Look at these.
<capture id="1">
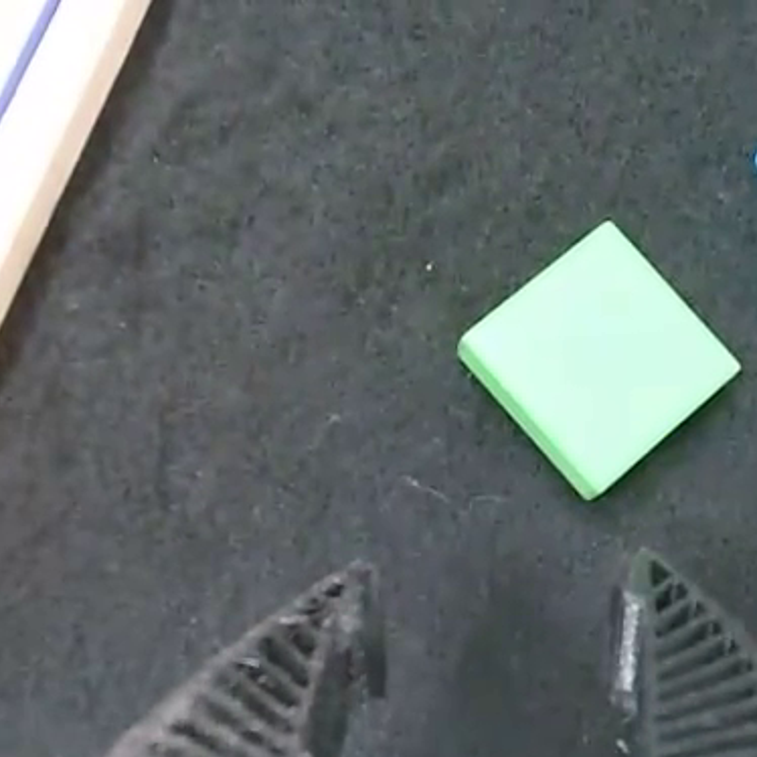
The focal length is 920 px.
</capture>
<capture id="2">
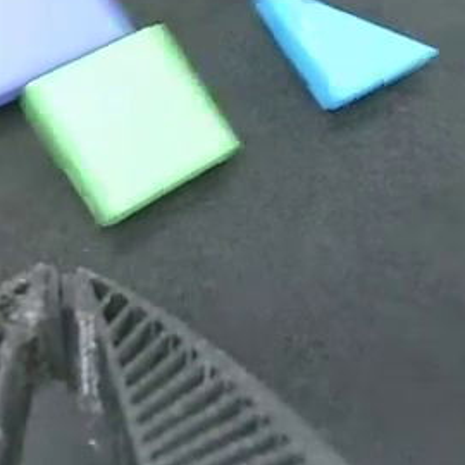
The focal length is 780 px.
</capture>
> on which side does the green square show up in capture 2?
left
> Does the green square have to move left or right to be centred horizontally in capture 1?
left
